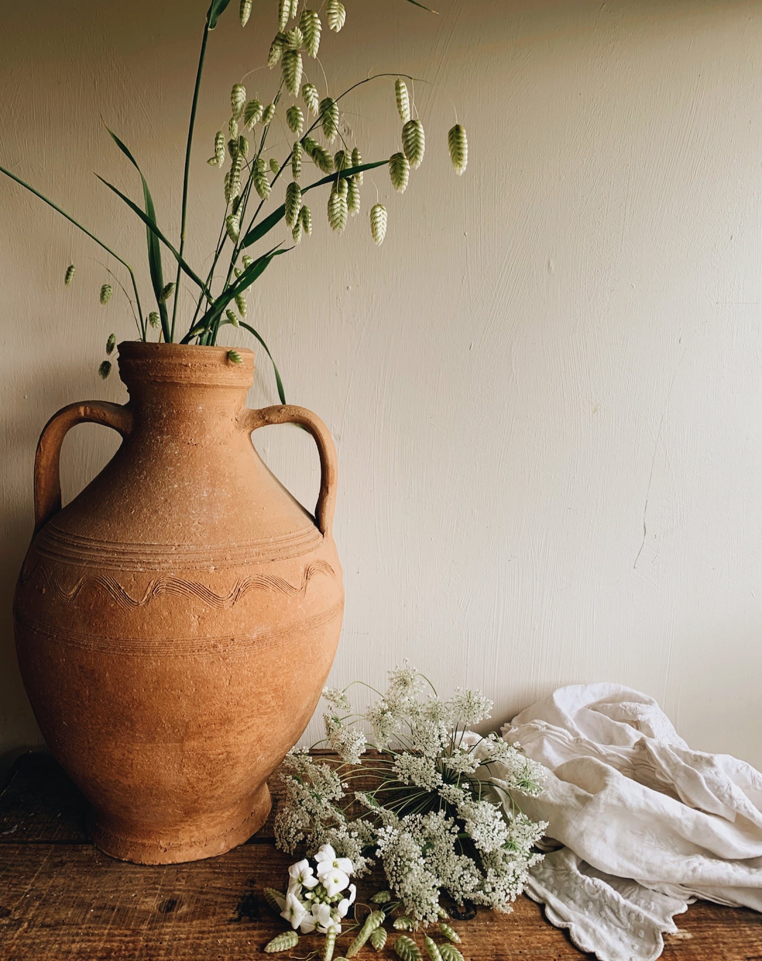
| the spot at [415, 611] depth from viewpoint (meters) | 0.65 |
| the terracotta vase @ [179, 607] depth value (meters) | 0.48 |
| the white flower cluster @ [416, 800] camera depth (meters) | 0.56 |
| the terracotta base of vase @ [182, 836] distance from lens (meters) | 0.53 |
| d_depth(the spot at [628, 242], the vase rim @ [183, 364]) (meters) | 0.11 |
| the vase handle @ [54, 449] distance from viewpoint (meters) | 0.54 |
